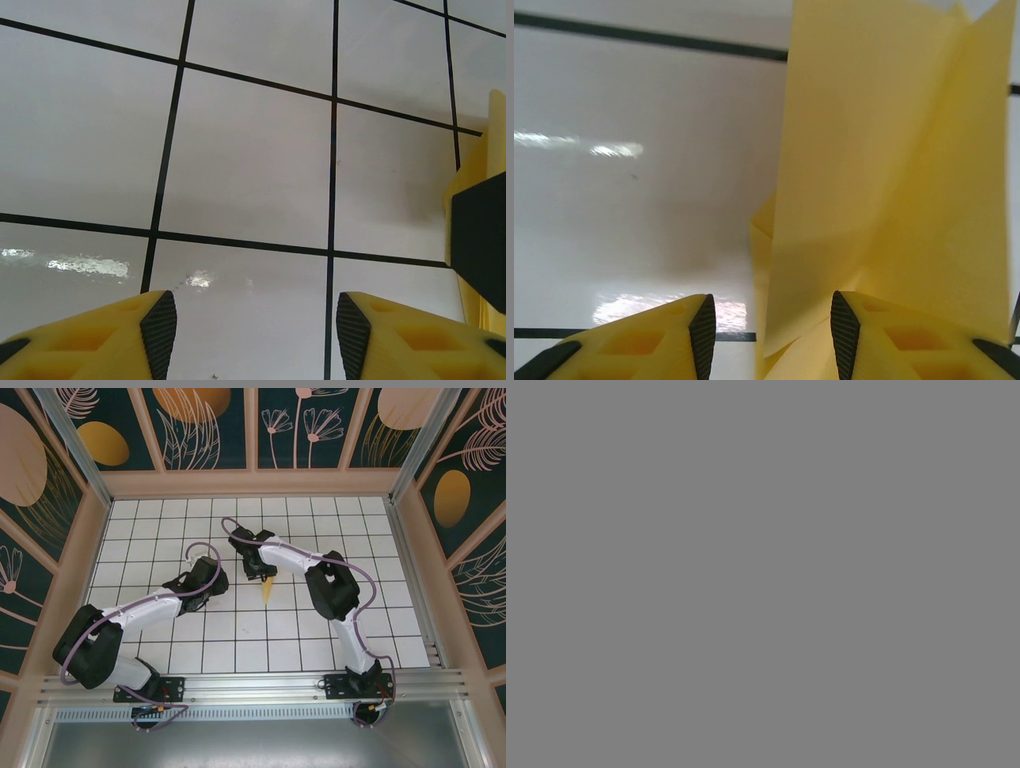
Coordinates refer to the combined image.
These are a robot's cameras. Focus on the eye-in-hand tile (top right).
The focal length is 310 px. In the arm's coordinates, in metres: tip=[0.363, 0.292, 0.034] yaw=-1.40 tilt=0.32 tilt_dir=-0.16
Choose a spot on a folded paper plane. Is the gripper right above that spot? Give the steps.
Folded paper plane: pixel (870, 158)
Spot straight below the gripper: (767, 281)
Error right in the image: about 0.037 m
Error up in the image: about 0.042 m
Image right, in the arm's axes = (cos(yaw), sin(yaw)) = (cos(-1.40), sin(-1.40)) = (0.170, -0.985)
Image up, in the arm's axes = (-sin(yaw), cos(yaw)) = (0.985, 0.170)
Move = error right * image right + error up * image up = 0.037 * (0.170, -0.985) + 0.042 * (0.985, 0.170) = (0.048, -0.029) m
Target = tip + move = (0.363, 0.292) + (0.048, -0.029) = (0.411, 0.263) m
Distance to move = sqrt(0.048^2 + (-0.029)^2) = 0.056 m
Lined up (within 0.02 m)? 0.056 >= 0.02, so no
